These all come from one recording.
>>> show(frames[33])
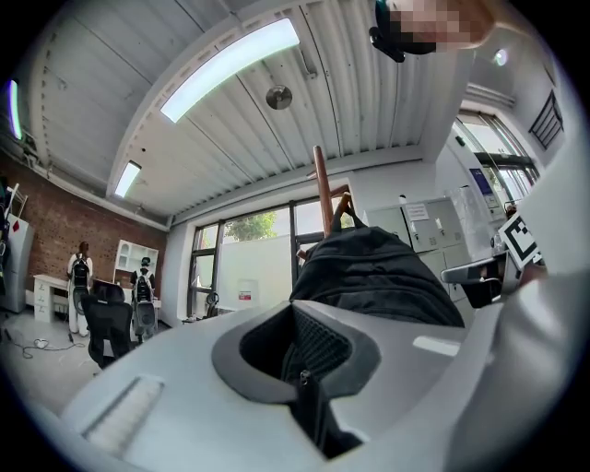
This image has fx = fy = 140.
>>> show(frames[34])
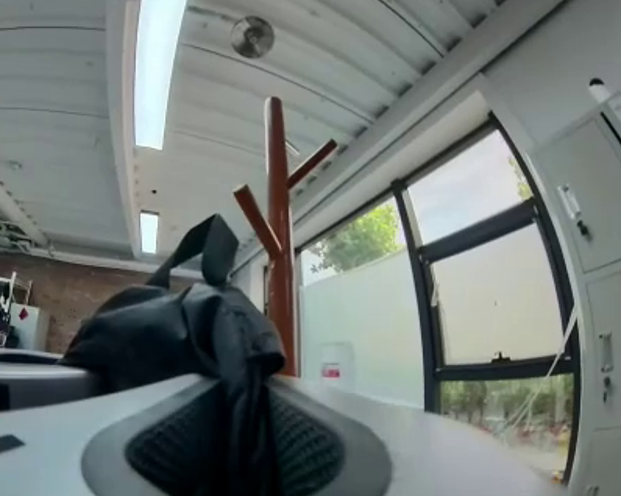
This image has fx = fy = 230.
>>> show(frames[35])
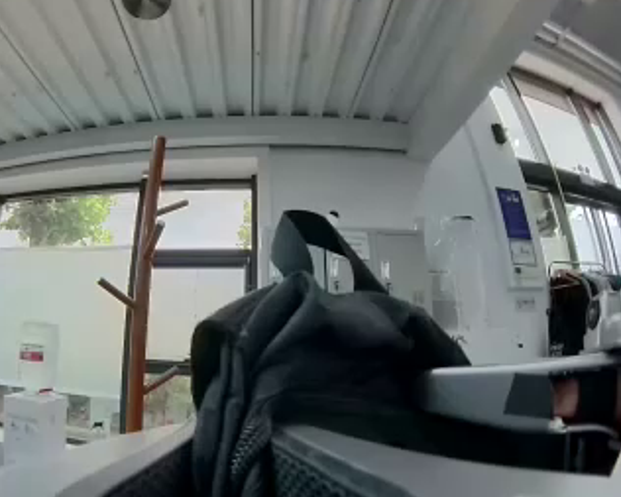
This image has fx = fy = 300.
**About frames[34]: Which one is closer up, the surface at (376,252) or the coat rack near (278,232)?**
The coat rack near (278,232)

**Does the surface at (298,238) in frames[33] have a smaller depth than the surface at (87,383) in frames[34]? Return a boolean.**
False

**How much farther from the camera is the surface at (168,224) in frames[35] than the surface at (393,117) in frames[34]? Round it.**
0.5 m

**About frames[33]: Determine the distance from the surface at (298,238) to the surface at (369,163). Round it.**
1.6 m

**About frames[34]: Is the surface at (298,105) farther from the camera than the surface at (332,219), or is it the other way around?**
The surface at (332,219)

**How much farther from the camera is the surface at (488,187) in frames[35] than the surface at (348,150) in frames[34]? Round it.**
0.5 m

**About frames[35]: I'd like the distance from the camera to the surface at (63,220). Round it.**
2.1 m

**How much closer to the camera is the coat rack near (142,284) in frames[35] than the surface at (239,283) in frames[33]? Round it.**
1.1 m

